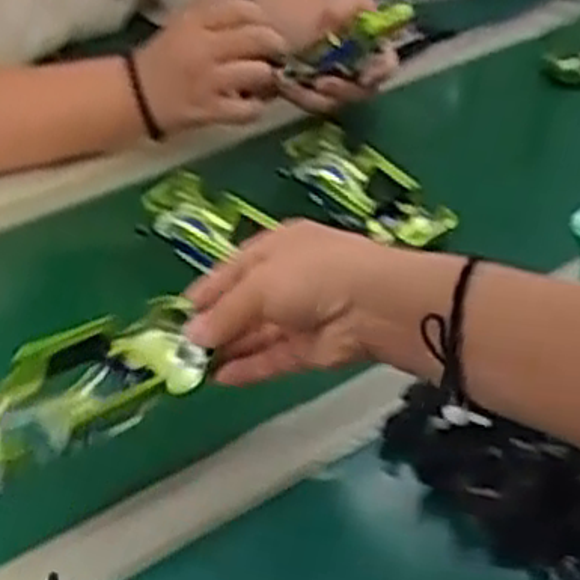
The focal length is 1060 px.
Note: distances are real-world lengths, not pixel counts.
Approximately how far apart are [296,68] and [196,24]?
0.267ft

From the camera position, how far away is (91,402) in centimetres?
52.8

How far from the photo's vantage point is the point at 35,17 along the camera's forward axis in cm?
101.2

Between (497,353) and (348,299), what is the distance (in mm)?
73

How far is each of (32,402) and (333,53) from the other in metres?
0.39

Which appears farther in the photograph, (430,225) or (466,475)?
(430,225)

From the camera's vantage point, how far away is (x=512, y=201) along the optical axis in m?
1.19

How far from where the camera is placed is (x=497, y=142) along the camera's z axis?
111.8cm

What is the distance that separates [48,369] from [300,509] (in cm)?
14.4

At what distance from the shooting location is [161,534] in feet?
1.67

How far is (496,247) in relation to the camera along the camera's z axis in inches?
49.71

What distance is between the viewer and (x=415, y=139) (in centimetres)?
112.4

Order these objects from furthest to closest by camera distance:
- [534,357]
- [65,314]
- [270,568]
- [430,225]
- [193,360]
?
[65,314] → [430,225] → [193,360] → [270,568] → [534,357]

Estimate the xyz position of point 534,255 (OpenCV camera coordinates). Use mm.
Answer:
(284, -39, 1262)

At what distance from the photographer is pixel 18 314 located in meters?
0.95

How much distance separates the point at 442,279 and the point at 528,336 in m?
0.05

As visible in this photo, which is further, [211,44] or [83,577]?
[211,44]

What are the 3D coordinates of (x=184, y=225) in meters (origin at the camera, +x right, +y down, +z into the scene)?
(-0.073, -0.044, 0.733)

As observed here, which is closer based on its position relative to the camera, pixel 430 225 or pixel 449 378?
pixel 449 378

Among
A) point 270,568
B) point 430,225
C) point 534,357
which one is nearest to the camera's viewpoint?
point 534,357

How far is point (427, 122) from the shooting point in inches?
43.39

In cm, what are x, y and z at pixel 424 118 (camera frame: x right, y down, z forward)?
(13.5, -17.3, 109.9)

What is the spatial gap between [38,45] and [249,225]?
40.8 cm
